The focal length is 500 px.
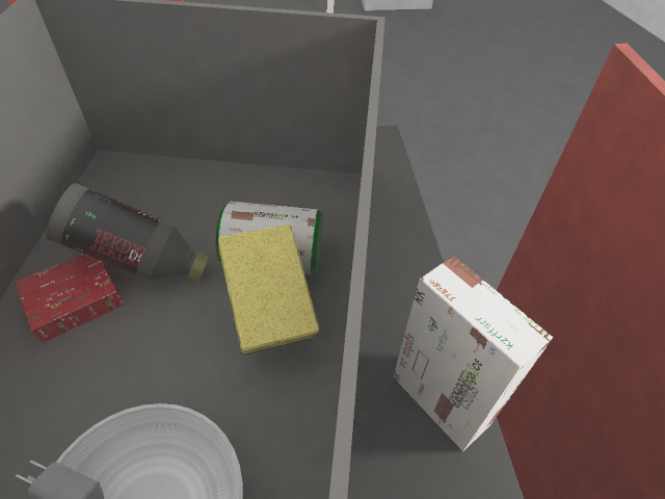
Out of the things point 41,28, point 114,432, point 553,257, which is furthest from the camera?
point 553,257

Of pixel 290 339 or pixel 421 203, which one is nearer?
pixel 290 339

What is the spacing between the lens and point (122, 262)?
52.1 centimetres

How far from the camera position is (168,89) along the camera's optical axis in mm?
627

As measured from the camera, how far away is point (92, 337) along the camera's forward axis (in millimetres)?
520

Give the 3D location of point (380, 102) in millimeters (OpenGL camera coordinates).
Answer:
(216, 658, -2219)

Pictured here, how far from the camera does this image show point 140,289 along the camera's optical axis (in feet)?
1.841

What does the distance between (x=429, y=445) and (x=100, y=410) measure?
1.023 feet

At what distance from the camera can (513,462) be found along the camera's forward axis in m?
1.176

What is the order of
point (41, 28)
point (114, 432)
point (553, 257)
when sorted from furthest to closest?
point (553, 257) > point (41, 28) > point (114, 432)

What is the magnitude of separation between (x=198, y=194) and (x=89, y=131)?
0.612 feet

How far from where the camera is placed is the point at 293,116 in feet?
2.093

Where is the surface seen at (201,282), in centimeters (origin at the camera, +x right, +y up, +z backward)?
(-15.1, -3.8, -57.0)

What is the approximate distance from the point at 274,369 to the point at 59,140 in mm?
404

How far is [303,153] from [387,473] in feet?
1.371

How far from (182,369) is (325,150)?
0.340 m

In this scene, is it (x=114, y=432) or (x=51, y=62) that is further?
(x=51, y=62)

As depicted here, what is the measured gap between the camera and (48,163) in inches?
23.92

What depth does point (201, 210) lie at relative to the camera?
64.4cm

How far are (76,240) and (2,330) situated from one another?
0.423ft

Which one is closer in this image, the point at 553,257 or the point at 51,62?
the point at 51,62

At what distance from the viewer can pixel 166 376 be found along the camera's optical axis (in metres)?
0.494

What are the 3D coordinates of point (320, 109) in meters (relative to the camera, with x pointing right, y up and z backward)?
(-0.015, 0.176, -0.626)
